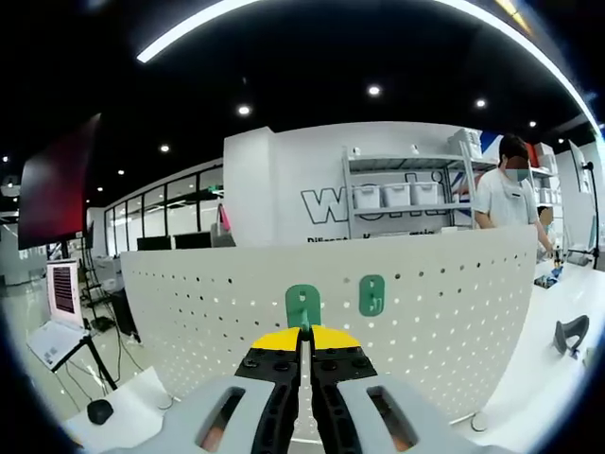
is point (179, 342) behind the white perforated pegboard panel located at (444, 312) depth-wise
Yes.

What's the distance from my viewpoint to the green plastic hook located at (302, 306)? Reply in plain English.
The distance between the lens and the green plastic hook located at (302, 306) is 13.6cm.

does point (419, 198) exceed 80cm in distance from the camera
Yes.

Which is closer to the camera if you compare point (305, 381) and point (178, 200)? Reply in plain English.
Between point (178, 200) and point (305, 381), the nearer to the camera turns out to be point (305, 381).

